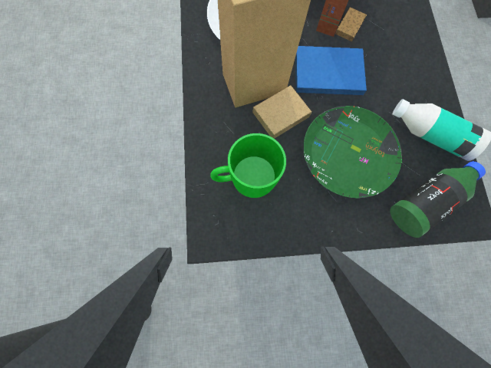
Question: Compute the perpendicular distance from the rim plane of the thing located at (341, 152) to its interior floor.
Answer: 2 cm

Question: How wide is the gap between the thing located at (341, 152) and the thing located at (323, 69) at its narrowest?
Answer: 4 cm

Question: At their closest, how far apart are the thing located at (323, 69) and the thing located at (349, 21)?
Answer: 3 cm

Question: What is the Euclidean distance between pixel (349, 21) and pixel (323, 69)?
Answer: 13 cm

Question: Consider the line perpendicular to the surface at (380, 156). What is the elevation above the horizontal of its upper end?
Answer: 90 deg

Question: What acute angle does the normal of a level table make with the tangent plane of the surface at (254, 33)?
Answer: 0 deg

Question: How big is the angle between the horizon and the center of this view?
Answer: 74 deg

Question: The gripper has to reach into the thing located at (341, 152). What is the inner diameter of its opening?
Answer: 17 cm

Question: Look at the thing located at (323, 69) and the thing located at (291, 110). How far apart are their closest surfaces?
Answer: 1 cm

